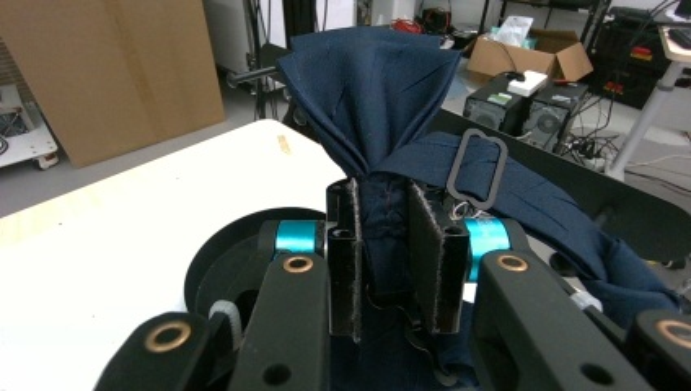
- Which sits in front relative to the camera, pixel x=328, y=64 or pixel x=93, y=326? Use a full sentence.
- Comparing pixel x=328, y=64 and pixel x=93, y=326, the smaller distance from the camera belongs to pixel x=328, y=64.
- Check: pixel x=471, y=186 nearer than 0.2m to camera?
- yes
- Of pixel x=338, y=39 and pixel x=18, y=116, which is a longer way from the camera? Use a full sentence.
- Between pixel x=338, y=39 and pixel x=18, y=116, the more distant from the lens is pixel x=18, y=116.
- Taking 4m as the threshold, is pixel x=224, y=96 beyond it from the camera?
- no
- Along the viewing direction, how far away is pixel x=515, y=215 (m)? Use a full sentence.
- From the lens, pixel x=515, y=215 is about 0.090m away.
